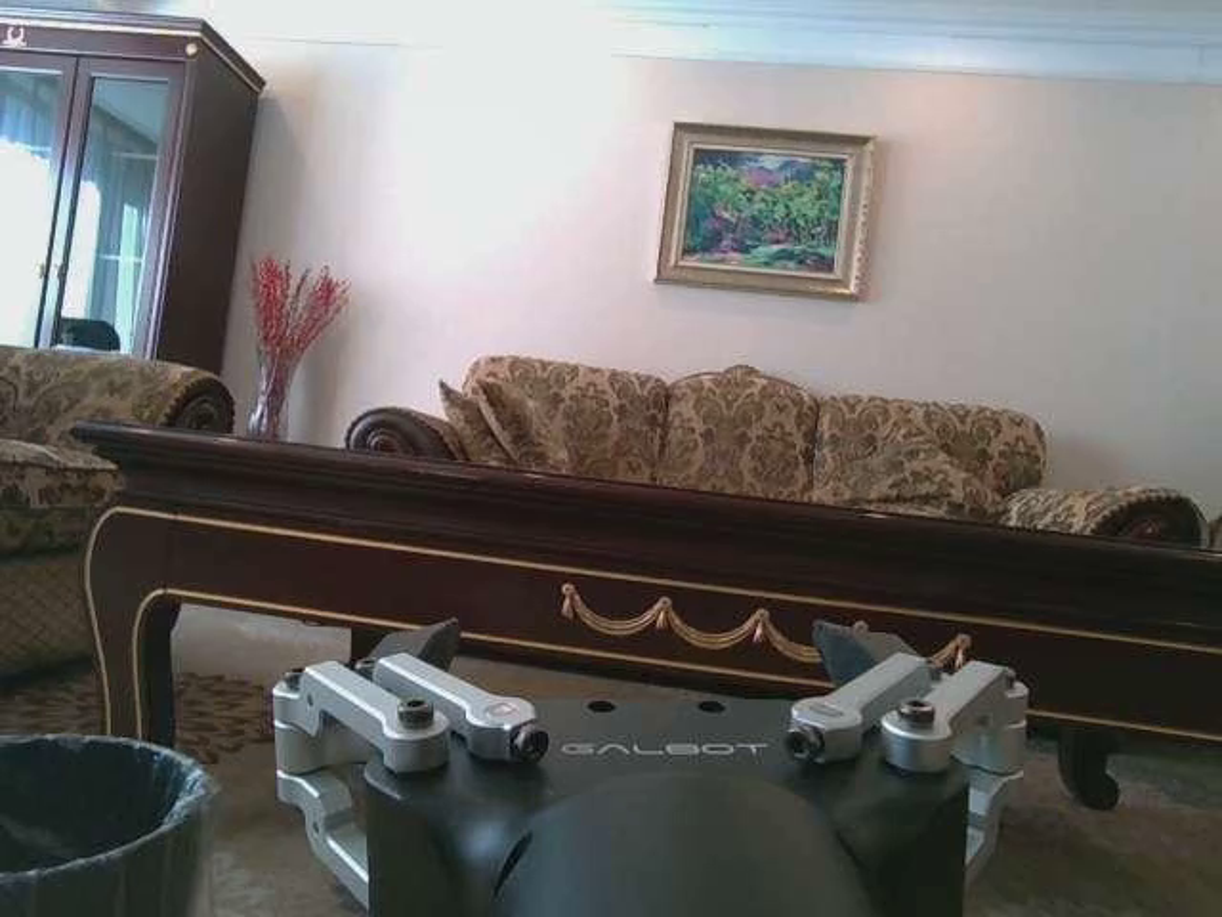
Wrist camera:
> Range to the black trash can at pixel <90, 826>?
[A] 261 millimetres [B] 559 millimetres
[B] 559 millimetres
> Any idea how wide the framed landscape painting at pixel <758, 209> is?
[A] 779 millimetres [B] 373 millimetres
[A] 779 millimetres
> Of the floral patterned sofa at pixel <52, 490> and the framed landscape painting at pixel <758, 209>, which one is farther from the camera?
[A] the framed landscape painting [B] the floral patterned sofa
[A] the framed landscape painting
